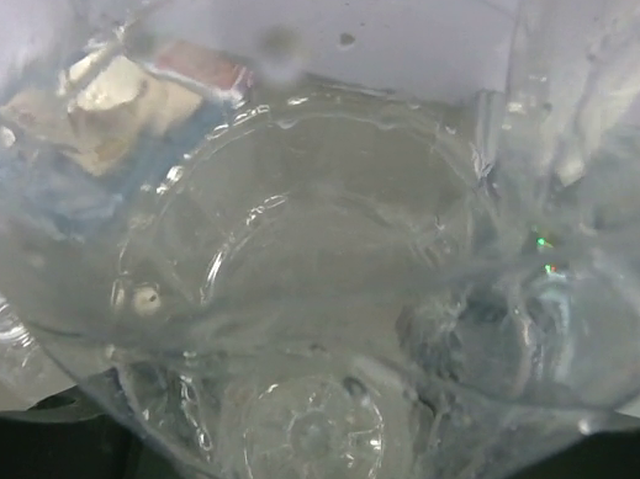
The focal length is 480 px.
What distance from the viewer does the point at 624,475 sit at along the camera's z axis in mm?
30

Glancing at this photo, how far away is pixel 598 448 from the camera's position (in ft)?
0.103

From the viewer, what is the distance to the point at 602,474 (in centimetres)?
3.0

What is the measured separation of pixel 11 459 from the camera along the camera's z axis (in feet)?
0.101

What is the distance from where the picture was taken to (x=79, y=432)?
0.032 m
